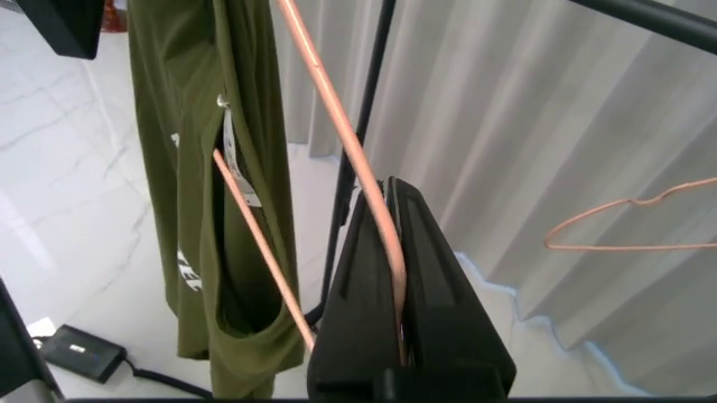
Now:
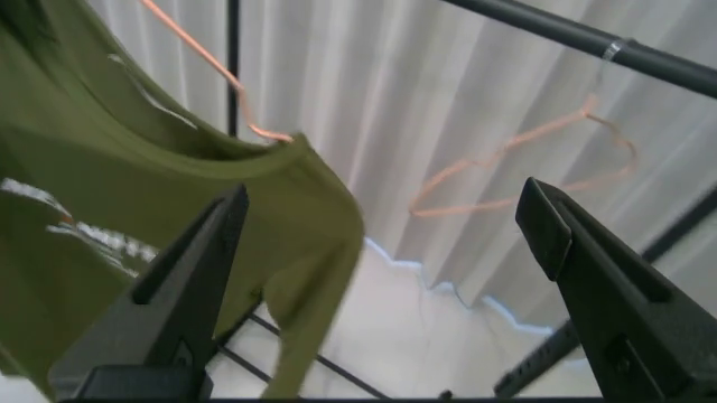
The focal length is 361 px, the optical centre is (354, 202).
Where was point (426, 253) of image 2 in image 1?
[525, 281]
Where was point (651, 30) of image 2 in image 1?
out of view
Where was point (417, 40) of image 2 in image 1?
[561, 52]
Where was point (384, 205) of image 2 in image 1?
[489, 221]
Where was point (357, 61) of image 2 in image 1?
[489, 68]
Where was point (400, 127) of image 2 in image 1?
[523, 142]
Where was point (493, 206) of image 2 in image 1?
[619, 245]
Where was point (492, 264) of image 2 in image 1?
[604, 309]
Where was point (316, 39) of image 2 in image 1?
[448, 42]
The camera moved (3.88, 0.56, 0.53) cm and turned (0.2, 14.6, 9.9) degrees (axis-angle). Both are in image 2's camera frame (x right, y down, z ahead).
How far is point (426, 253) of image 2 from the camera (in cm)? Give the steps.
In image 1: (525, 281)
Lens distortion: small
Corrected for the turn = (525, 281) rotated by (-0.2, -14.6, -9.9) degrees = (433, 255)
Disparity in x = 433 - 426 = 7 px, too small to triangulate
Depth ≈ 147.5 cm
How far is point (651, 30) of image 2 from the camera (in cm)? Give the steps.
In image 1: out of view, so can't triangulate
Depth ≈ 85.2 cm
